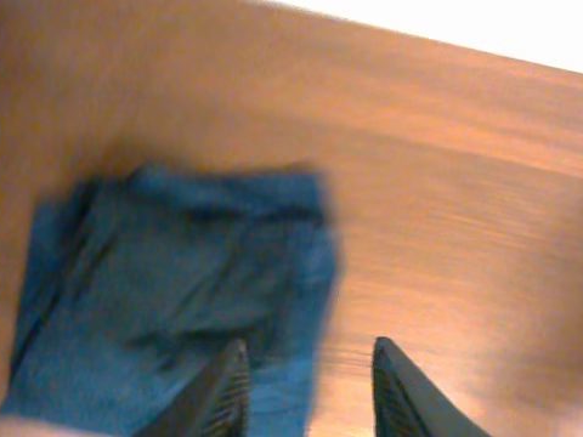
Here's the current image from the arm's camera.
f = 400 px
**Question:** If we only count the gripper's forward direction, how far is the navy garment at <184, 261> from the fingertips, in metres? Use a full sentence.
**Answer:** Ignoring sideways offset, the navy garment at <184, 261> is ahead of the fingertips along the gripper's pointing direction by 0.237 metres.

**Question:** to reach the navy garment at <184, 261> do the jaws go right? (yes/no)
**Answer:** No

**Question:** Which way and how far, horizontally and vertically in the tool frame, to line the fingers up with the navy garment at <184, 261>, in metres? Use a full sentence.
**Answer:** The in-plane displacement from the gripper axis to the navy garment at <184, 261> amounts to 0.119 metres left and 0.122 metres down.

